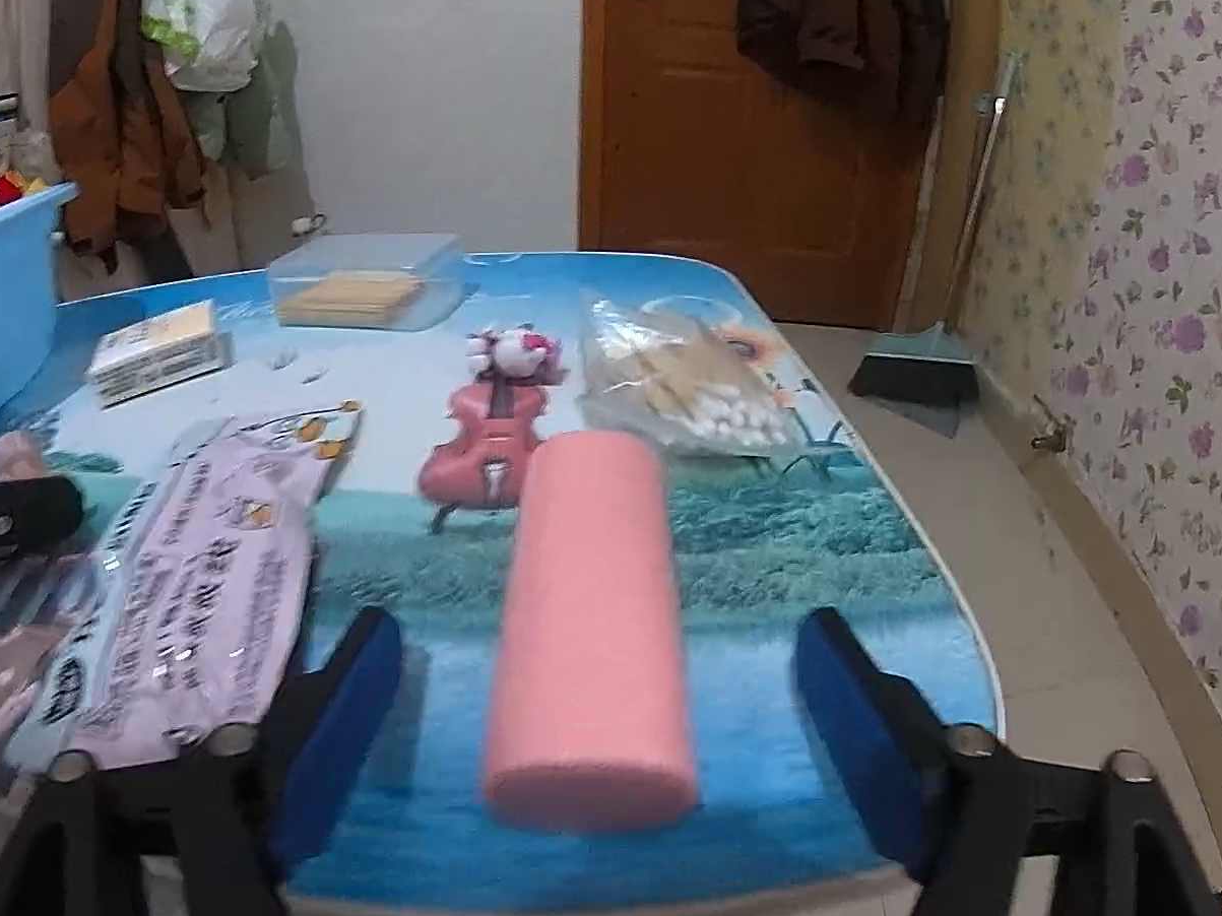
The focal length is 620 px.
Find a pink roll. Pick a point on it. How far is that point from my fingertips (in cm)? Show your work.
Where the fingertips would meet: at (602, 617), depth ≈ 12.9 cm
Pink roll: at (589, 633), depth ≈ 9.9 cm
Ahead = object depth − fingertip depth = 9.9 − 12.9 = -3.0 cm
Right of the fingertips ≈ -0.2 cm
Down from the fingertips ≈ -0.6 cm
Total distance = √(ahead² + right² + down²) = √((-3.0)² + (-0.2)² + (-0.6)²) = 3.1 cm
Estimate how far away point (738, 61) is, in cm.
125.0
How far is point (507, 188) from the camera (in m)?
1.46
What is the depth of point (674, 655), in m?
0.10
